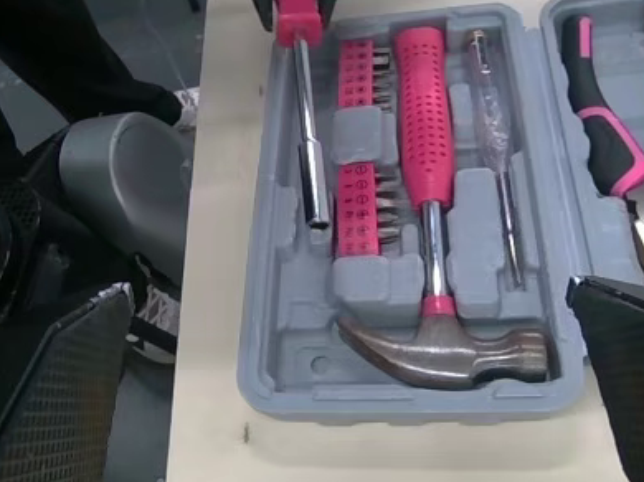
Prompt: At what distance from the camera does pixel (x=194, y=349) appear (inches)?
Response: 10.3 in

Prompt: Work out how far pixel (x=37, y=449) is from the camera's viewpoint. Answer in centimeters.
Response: 6.6 cm

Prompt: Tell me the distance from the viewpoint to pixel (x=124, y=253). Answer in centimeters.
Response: 40.0 cm

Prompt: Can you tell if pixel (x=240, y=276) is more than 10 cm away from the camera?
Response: yes

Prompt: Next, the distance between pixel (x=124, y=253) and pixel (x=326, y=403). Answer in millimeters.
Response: 220 mm

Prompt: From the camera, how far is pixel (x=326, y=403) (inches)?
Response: 8.9 in

